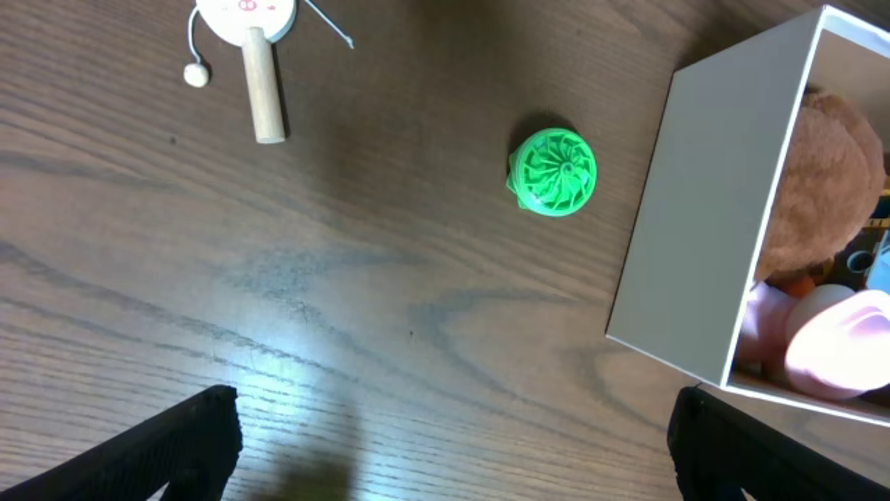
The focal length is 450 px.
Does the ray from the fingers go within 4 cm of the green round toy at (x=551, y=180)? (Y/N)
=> N
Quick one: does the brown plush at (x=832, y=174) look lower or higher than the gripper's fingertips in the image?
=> higher
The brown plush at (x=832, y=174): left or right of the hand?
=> right
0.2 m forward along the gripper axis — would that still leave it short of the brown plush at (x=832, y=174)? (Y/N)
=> N
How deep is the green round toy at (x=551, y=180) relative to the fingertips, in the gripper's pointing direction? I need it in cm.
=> 18.4 cm
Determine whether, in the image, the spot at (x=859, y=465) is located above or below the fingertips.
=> below
